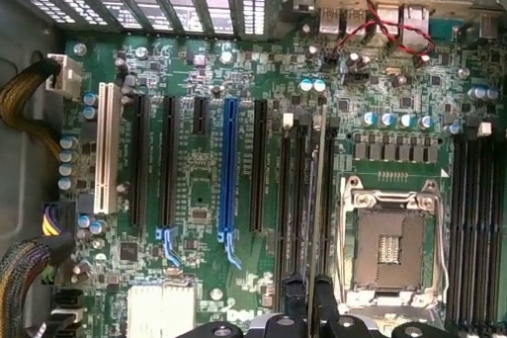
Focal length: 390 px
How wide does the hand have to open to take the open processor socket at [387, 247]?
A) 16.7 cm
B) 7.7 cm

B

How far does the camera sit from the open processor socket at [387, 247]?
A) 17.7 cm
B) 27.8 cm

B

